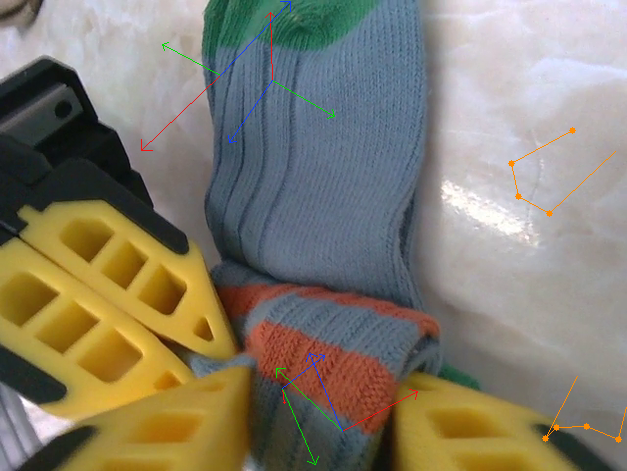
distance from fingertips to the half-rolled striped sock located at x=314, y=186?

2.2 inches.

